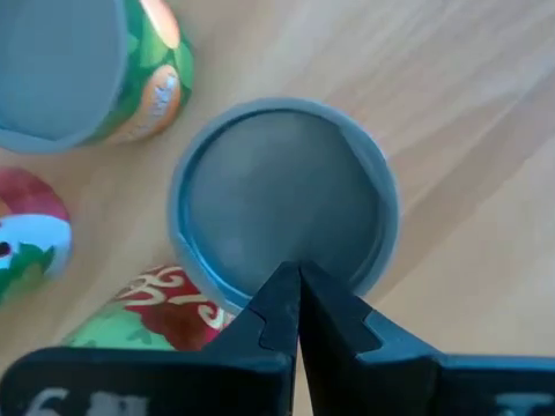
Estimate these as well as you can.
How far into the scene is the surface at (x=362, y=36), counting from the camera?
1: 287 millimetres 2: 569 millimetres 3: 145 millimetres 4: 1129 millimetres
3: 145 millimetres
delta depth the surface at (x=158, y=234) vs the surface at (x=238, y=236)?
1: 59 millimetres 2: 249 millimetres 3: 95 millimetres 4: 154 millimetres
1: 59 millimetres
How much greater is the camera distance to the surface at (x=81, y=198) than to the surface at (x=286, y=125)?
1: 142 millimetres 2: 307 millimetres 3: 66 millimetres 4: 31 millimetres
3: 66 millimetres
